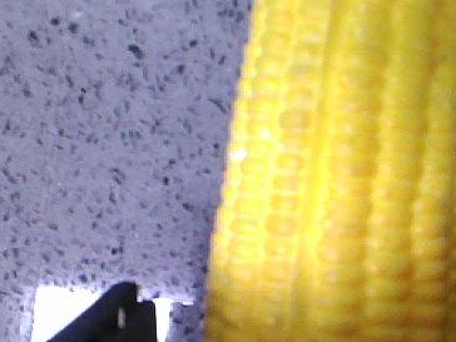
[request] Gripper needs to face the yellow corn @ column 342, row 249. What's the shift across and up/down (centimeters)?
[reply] 0.2 cm right and 2.0 cm up, roughly.
